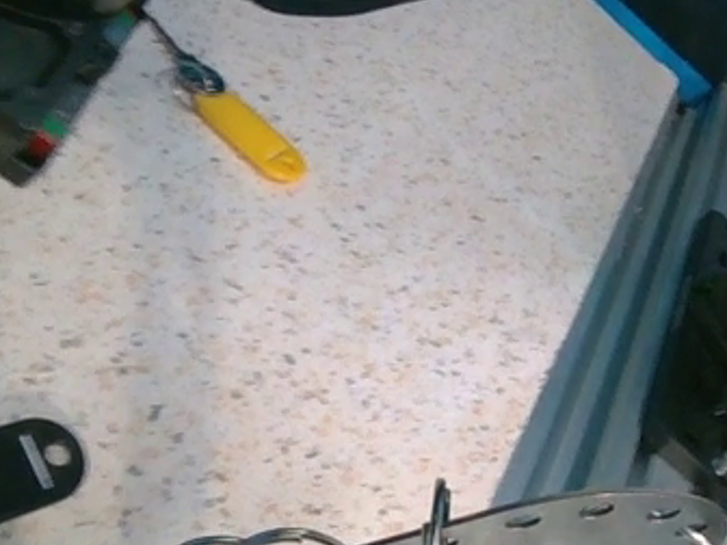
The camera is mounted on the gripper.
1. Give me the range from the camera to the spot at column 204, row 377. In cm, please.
24.2 cm
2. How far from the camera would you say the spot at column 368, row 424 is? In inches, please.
10.3 in
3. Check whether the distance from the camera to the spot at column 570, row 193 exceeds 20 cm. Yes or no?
Yes
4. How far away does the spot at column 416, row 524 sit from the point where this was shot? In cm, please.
24.9 cm
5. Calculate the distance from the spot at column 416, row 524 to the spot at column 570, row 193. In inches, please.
8.6 in
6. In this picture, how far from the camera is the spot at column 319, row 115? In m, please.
0.343 m
